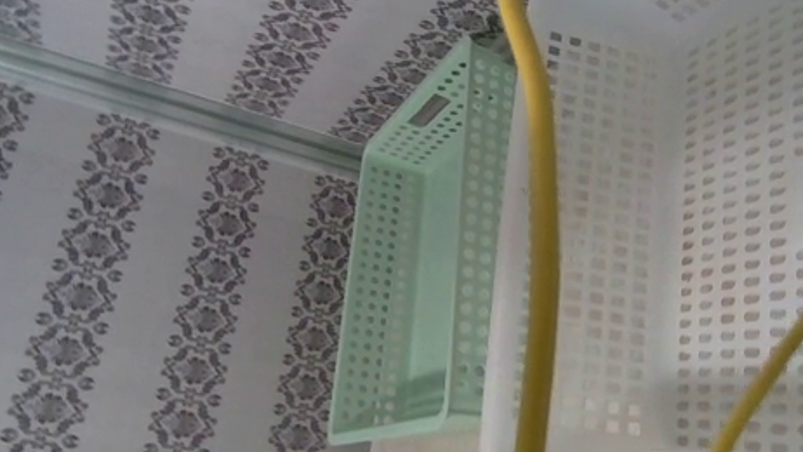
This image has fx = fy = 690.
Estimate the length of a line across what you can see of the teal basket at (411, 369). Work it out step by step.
True span ≈ 33.4 cm
Edge pixels: (403, 435), (441, 63)
Apparent span = √((441 - 403)² + (435 - 63)²) = 374 px
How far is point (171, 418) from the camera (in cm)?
75.6
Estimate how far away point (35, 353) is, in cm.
70.8
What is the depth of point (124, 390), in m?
0.741
